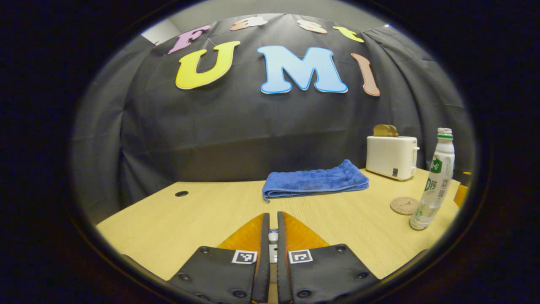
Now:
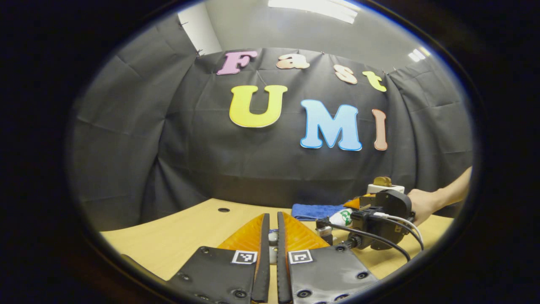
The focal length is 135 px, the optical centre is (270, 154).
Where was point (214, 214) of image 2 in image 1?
[170, 200]
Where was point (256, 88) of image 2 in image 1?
[205, 50]
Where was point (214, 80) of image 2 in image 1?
[165, 59]
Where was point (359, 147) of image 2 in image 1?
[344, 89]
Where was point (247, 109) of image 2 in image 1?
[194, 71]
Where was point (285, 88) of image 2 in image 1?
[237, 42]
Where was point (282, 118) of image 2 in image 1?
[236, 69]
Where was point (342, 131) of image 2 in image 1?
[317, 71]
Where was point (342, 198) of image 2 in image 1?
[334, 156]
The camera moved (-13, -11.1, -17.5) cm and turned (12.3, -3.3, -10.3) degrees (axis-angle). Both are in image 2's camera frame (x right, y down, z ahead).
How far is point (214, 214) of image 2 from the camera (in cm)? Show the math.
Same point in image 1: (170, 200)
Lens distortion: too large to triangulate
Depth: about 51.5 cm
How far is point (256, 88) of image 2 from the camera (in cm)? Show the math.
Same point in image 1: (205, 50)
Lens distortion: too large to triangulate
Depth: about 80.4 cm
